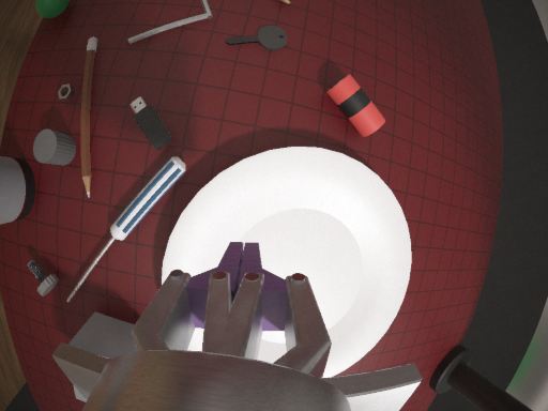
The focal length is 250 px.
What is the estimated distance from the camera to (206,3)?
166mm

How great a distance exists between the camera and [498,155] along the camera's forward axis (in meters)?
0.272

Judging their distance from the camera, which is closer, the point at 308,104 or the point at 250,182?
the point at 250,182

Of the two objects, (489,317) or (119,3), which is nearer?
(119,3)

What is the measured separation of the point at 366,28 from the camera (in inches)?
8.13

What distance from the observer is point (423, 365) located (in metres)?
0.269

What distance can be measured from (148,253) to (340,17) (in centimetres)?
28.2

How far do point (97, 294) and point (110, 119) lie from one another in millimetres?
147

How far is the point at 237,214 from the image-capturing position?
18.4cm

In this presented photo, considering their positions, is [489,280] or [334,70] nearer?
[334,70]

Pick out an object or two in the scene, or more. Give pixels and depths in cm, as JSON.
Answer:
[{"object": "plug", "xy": [150, 124], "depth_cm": 16.3}, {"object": "pencil", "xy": [87, 113], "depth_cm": 15.2}, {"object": "key", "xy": [263, 39], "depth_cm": 18.2}, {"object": "battery", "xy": [356, 106], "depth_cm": 18.4}, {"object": "screwdriver", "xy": [139, 208], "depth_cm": 16.3}, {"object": "plate", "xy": [309, 236], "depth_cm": 20.4}]

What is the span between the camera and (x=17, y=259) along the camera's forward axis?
0.483 feet

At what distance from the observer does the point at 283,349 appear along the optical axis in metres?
0.206

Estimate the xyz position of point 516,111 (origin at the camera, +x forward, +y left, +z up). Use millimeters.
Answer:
(1273, -1968, 760)

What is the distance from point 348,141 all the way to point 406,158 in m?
0.070

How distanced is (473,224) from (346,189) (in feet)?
0.724

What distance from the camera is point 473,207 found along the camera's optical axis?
261 millimetres

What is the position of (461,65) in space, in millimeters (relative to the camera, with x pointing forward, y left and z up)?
(244, -260, 193)
